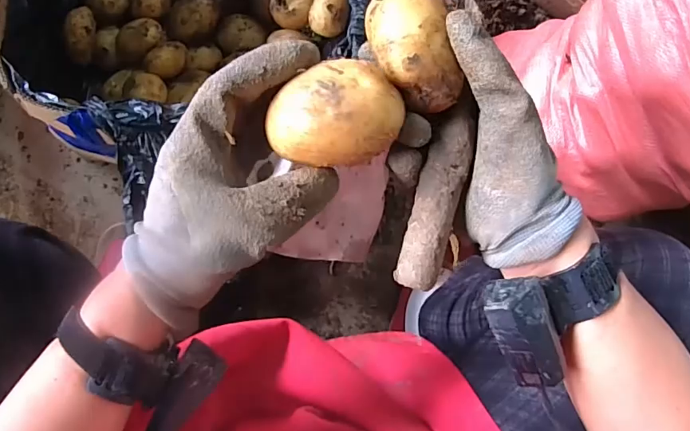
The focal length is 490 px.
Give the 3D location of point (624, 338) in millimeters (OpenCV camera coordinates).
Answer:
(171, 68, 257)

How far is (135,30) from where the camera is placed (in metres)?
0.605

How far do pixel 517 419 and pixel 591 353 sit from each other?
123 mm

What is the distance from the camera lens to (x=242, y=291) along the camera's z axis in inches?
26.64

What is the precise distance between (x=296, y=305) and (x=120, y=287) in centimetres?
49.0

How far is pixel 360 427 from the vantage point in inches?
15.23

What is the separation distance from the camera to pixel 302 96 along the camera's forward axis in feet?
0.811

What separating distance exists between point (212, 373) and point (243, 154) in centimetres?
13.7

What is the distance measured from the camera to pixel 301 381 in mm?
412

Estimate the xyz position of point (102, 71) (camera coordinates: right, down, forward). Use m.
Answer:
(-0.353, -0.228, 0.645)

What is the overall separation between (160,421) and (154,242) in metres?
0.121

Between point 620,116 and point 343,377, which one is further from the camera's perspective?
point 620,116

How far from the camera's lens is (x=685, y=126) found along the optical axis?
1.253 ft

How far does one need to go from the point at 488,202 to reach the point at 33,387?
0.289 meters

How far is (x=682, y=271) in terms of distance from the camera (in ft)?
1.017

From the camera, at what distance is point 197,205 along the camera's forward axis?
0.811ft

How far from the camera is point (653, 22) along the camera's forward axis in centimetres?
36.9

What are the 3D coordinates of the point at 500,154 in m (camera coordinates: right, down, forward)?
(0.084, -0.036, 0.259)

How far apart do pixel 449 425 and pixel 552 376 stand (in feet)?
0.501
